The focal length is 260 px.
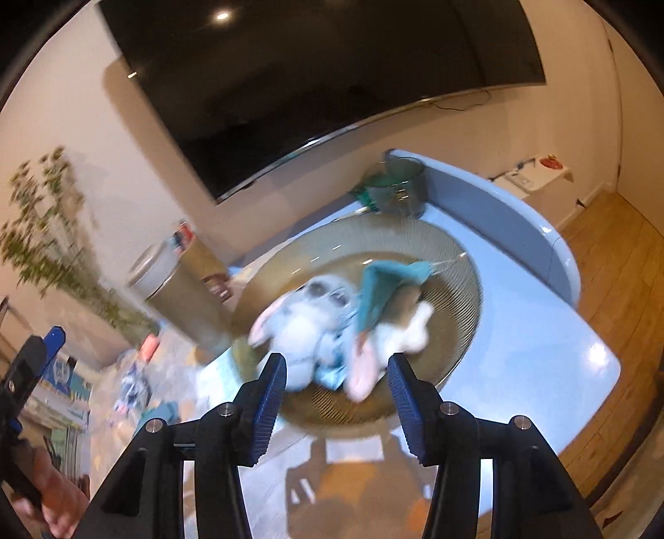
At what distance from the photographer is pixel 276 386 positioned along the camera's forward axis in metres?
0.10

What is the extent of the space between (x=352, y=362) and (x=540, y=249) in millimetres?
253

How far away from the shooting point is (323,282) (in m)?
0.26

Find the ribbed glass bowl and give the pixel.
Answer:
(456, 332)

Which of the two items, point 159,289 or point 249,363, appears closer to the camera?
point 159,289

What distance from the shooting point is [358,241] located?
0.35m

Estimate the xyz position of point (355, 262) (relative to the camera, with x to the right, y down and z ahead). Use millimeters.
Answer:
(29, -45, 356)

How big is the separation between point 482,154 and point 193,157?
0.73m

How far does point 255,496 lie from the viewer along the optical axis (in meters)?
0.21

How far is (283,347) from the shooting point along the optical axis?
9.25 inches

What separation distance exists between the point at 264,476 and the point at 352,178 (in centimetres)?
55.9

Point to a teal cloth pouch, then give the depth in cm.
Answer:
[386,286], 21.8 cm

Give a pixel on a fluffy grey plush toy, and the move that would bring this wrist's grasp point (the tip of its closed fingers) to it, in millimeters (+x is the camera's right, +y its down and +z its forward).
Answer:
[307, 328], offset (-27, -5, 109)

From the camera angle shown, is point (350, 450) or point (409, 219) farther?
point (409, 219)

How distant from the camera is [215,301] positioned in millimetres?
284

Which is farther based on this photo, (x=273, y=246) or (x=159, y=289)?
(x=273, y=246)

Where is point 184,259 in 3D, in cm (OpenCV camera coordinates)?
(-27.4, -6.3, 41.0)

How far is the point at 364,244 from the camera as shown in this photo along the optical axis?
0.35 metres

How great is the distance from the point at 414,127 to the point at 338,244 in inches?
15.19

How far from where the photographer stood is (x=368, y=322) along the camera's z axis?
0.731 feet
